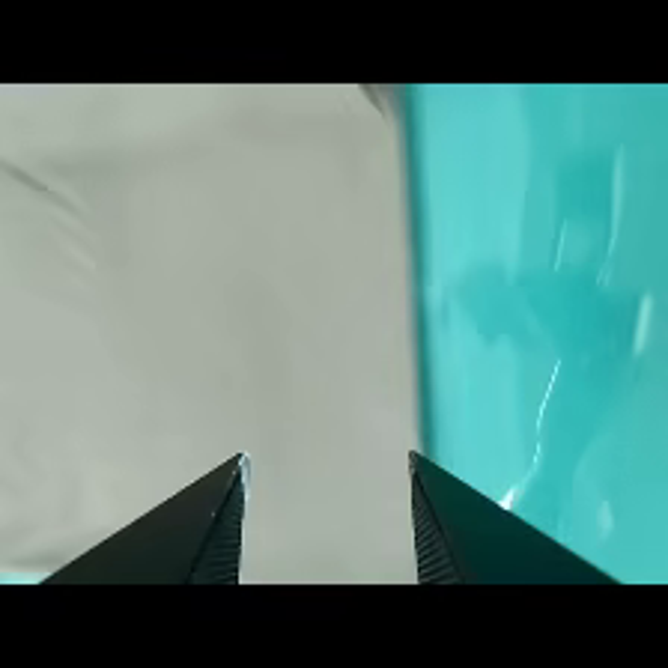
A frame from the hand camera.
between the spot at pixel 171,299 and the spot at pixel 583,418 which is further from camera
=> the spot at pixel 171,299
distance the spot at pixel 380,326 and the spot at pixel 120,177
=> 0.135 m
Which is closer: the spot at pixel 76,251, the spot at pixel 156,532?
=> the spot at pixel 156,532
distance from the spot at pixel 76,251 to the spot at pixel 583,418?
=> 0.236 m
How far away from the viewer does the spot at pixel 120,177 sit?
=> 0.308 m
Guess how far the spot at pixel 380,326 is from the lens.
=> 0.288 m
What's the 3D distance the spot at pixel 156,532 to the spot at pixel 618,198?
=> 0.211 m
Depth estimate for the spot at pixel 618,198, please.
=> 0.247 m
